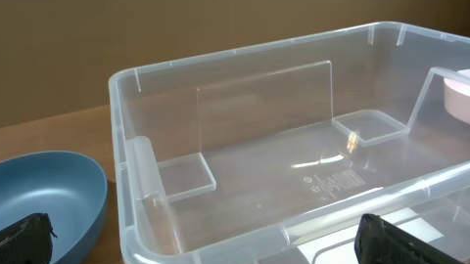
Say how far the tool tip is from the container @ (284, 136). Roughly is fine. Roughly 15 inches
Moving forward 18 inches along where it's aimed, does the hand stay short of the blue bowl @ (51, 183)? No
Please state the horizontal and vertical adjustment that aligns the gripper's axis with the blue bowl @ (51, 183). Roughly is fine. 7 inches to the left, 7 inches down
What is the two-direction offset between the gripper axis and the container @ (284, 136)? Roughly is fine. 4 inches to the right, 6 inches down
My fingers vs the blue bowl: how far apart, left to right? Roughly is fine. 7 inches to the left
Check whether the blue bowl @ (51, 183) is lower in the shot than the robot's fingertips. No
